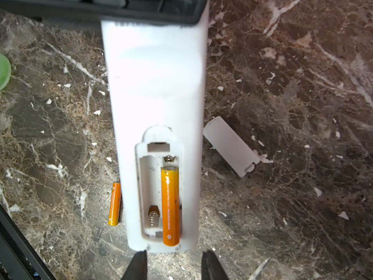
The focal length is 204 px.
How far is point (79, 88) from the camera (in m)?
0.252
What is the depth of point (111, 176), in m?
0.232
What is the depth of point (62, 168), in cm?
24.5
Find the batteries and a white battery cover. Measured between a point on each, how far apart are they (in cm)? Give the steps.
Batteries: at (170, 206), depth ≈ 11.7 cm
White battery cover: at (230, 146), depth ≈ 20.5 cm
Gap in the image plane ≈ 6.7 cm
Depth gap = 20.5 − 11.7 = 8.8 cm
Total distance = √(gap in the image plane² + depth gap²) = √(6.7² + 8.8²) = 11.1 cm
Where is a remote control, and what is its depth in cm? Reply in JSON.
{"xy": [155, 83], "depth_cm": 9.8}
